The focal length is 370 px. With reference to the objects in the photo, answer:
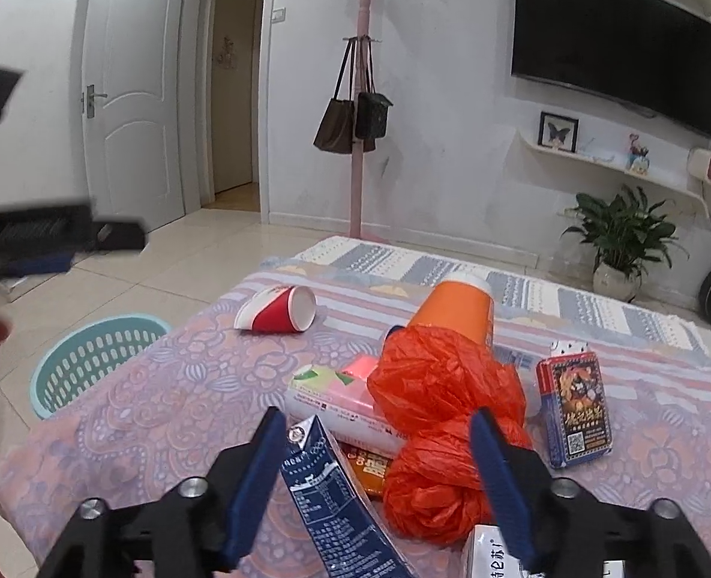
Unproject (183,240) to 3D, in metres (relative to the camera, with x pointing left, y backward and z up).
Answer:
(0.984, -1.958, 0.291)

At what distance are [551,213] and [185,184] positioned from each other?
2.35 m

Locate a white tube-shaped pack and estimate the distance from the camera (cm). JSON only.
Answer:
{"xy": [335, 401], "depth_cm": 25.8}

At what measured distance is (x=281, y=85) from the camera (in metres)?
1.81

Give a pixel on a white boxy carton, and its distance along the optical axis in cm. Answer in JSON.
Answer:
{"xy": [494, 572], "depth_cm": 14.3}

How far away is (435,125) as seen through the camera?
5.296ft

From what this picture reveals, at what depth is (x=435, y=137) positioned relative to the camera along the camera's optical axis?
5.377ft

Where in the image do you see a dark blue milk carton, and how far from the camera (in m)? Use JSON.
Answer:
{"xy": [347, 530], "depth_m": 0.159}

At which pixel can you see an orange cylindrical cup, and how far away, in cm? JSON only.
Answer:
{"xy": [458, 311], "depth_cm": 28.0}

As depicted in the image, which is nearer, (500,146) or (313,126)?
(500,146)

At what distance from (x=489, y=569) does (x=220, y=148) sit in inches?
134.97

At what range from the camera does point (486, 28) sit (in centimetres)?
131.5

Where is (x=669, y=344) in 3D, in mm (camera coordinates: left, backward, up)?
(-477, -411, -71)

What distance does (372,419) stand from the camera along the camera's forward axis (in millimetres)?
246

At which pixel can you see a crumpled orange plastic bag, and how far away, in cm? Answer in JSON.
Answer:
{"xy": [443, 416], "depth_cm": 21.2}

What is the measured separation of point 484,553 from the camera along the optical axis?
0.509ft

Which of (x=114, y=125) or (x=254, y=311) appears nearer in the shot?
(x=254, y=311)

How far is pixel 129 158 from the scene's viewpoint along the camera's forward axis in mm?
1872

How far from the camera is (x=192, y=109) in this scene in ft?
7.54

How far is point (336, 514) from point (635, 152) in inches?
72.60

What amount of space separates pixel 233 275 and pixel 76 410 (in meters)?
1.30

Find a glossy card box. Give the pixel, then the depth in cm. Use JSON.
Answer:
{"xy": [578, 413], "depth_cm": 24.9}

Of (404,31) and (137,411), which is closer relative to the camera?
(137,411)
